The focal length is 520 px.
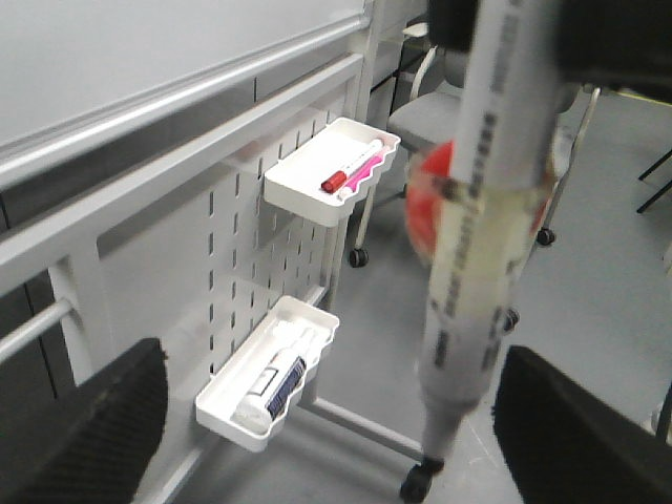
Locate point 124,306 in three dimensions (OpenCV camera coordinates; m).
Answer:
(-0.148, 0.053, 0.365)

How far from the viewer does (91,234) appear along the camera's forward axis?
0.981ft

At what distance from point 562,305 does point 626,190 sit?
1.043 m

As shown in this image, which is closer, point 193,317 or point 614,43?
point 614,43

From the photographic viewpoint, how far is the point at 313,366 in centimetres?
60.8

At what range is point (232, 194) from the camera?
1.524ft

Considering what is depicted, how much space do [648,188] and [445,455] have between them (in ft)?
8.819

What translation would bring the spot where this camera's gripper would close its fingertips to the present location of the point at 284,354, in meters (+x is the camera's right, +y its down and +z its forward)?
(-0.059, 0.108, 0.474)

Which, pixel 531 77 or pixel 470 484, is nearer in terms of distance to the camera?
pixel 531 77

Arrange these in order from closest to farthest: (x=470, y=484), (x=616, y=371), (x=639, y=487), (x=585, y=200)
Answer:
(x=639, y=487) → (x=470, y=484) → (x=616, y=371) → (x=585, y=200)

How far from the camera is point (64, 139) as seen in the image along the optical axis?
0.264 meters

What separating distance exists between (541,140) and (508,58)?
0.043ft

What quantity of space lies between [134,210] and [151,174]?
2.6 cm

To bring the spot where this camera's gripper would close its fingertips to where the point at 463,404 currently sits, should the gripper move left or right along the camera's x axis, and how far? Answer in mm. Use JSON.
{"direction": "right", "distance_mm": 25}

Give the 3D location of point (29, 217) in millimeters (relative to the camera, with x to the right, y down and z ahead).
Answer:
(-160, -7, 273)

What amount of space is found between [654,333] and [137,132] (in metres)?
1.650

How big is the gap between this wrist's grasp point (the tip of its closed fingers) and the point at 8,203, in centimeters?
21.6

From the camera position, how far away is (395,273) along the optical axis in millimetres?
1608

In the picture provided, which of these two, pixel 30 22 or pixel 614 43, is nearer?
pixel 614 43

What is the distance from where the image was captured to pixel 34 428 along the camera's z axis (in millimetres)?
76

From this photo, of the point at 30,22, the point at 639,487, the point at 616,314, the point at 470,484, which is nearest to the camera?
the point at 639,487

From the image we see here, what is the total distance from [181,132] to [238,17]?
0.309 feet

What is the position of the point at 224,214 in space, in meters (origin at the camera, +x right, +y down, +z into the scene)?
(-0.100, -0.014, 0.462)

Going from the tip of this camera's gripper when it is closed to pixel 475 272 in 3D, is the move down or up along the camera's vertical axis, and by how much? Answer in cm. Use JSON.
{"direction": "up", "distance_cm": 2.6}

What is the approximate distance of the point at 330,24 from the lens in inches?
21.37

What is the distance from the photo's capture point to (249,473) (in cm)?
100.3

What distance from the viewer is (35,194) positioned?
271 millimetres
